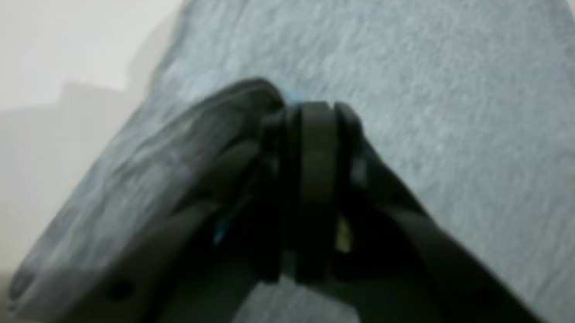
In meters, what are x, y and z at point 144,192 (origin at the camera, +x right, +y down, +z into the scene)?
(-0.052, 0.011, 0.157)

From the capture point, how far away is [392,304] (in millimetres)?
78

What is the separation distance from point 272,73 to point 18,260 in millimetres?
121

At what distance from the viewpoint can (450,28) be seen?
273 millimetres

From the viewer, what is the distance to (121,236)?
0.155 metres

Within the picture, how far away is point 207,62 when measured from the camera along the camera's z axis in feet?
0.576

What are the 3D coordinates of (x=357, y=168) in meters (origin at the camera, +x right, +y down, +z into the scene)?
(0.015, 0.002, 0.092)

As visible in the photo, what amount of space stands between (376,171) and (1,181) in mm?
119

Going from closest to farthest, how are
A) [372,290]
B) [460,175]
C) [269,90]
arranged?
1. [372,290]
2. [269,90]
3. [460,175]

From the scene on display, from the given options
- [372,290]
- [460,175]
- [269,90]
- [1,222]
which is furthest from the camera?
[460,175]

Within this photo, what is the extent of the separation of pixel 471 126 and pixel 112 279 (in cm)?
27.8

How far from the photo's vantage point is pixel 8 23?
0.453 feet

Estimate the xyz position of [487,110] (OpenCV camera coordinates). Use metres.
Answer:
(0.149, -0.038, 0.303)

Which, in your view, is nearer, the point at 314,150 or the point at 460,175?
the point at 314,150

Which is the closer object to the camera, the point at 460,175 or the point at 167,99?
the point at 167,99

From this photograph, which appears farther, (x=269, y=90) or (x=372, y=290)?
(x=269, y=90)

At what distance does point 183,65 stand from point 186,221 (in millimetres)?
106

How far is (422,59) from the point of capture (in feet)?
0.842

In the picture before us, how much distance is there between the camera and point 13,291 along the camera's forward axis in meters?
0.141

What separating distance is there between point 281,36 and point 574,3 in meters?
0.351

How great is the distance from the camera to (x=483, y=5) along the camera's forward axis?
295mm

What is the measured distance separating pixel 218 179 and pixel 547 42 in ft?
1.235

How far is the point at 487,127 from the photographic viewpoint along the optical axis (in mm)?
303
